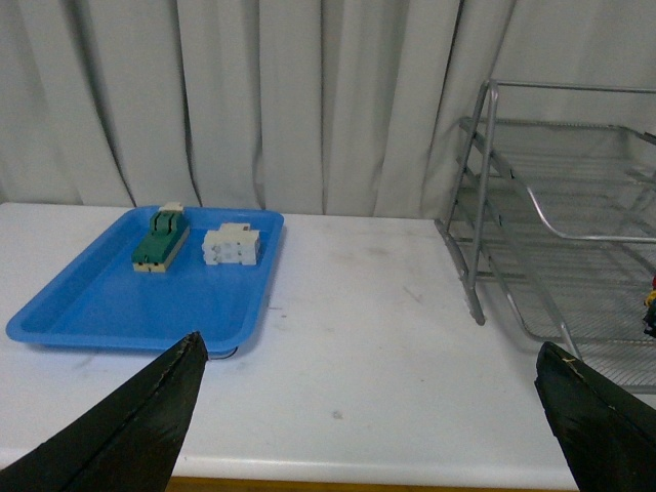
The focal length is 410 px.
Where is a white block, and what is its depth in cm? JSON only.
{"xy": [232, 247], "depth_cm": 57.2}
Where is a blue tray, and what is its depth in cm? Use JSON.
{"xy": [91, 308], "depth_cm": 50.9}
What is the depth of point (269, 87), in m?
0.601
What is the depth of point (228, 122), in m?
0.635
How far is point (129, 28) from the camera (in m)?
0.563
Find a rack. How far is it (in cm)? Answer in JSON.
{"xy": [482, 206], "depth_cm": 49.0}
